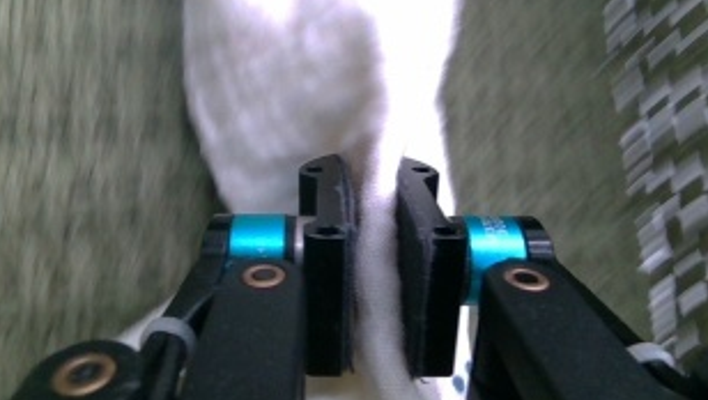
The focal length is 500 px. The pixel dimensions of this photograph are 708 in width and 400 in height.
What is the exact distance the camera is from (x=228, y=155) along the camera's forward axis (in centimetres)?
10.8

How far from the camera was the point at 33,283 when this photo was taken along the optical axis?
0.11 m

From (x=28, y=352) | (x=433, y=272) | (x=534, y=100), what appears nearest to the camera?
(x=433, y=272)

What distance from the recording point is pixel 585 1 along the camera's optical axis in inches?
6.92

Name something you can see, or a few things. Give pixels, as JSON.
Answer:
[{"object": "cloth", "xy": [288, 72]}]

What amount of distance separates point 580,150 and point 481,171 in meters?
0.04

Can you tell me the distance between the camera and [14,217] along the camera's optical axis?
4.25 inches

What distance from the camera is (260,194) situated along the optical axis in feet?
0.36

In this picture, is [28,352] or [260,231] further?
[28,352]

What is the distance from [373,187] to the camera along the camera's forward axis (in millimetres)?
98

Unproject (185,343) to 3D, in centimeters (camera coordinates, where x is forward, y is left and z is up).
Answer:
(6.1, 2.1, -1.8)

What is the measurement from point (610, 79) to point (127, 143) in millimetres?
156

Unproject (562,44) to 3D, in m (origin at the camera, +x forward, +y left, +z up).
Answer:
(0.170, -0.069, 0.052)

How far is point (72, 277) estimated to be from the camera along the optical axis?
11.1 cm

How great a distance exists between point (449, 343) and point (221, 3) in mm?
82

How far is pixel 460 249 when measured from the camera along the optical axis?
0.263 ft

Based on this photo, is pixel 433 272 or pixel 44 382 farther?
pixel 433 272

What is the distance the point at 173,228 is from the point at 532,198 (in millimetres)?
107
